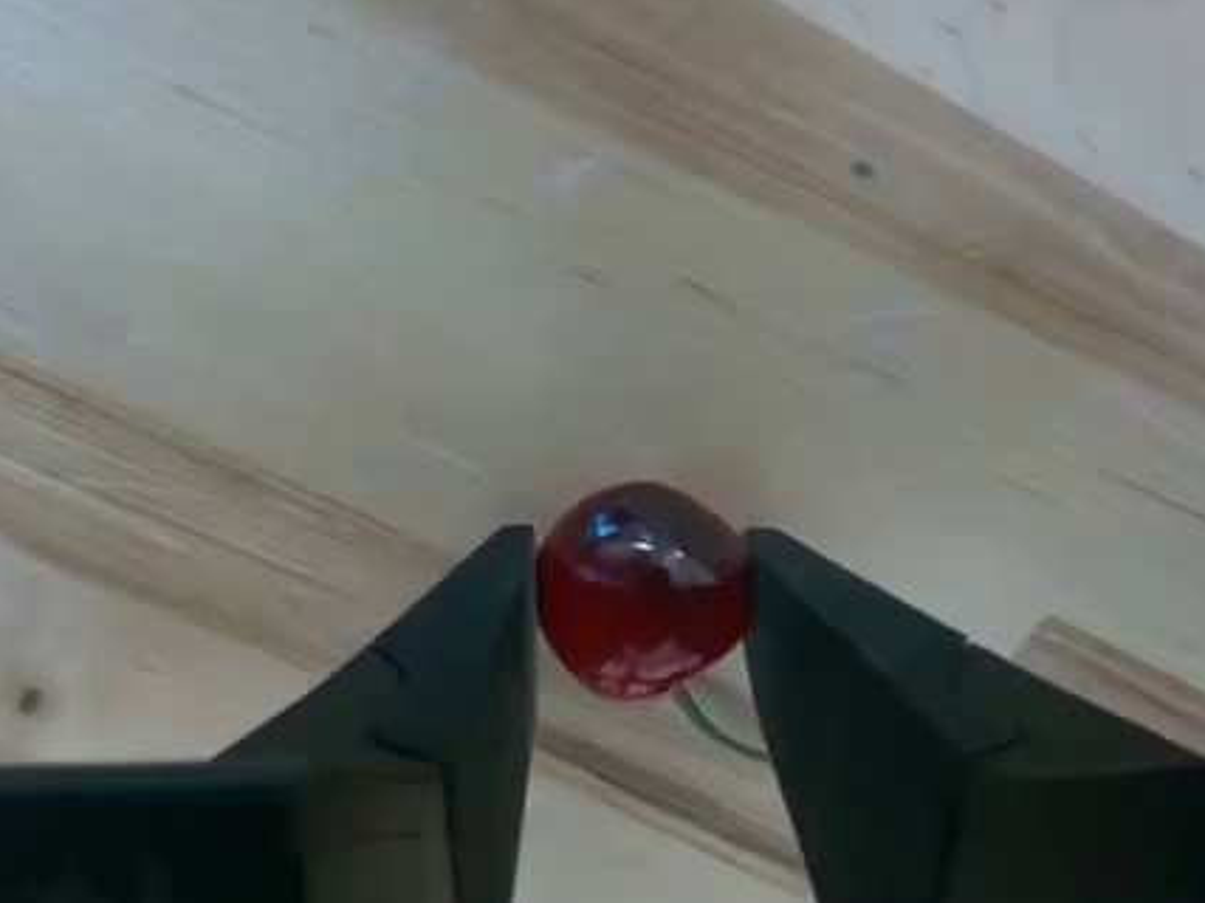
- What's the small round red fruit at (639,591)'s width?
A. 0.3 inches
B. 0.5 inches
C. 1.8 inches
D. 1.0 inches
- D
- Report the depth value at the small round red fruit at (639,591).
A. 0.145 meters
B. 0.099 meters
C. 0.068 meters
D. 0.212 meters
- B
